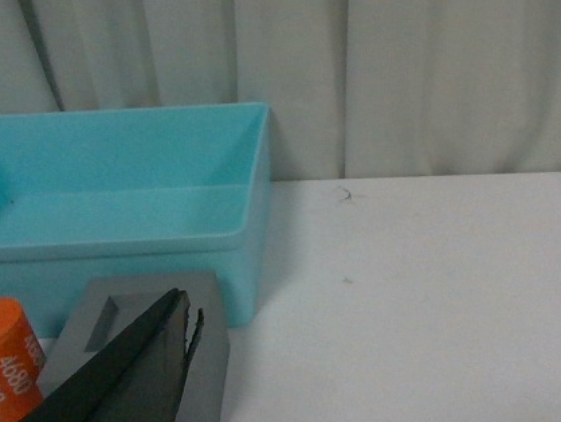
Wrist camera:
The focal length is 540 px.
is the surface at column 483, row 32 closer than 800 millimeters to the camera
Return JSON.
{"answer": true}

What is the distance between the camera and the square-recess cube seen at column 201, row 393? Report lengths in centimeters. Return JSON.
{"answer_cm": 34.4}

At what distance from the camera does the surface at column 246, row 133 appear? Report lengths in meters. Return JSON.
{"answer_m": 0.590}

